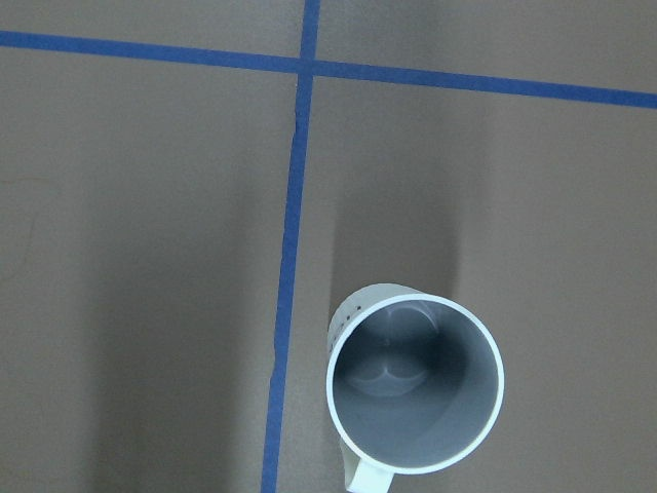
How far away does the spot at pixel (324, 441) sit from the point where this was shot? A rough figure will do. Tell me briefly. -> Depth: 31 cm.
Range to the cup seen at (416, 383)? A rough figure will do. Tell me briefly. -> It's about 31 cm away.
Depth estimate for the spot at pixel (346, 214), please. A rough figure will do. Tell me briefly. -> About 31 cm.
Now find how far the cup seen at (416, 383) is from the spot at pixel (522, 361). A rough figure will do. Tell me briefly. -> Somewhere around 7 cm.
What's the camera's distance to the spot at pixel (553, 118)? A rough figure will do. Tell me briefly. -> Roughly 31 cm.
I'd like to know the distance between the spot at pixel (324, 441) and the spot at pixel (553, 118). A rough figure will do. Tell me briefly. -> My estimate is 26 cm.
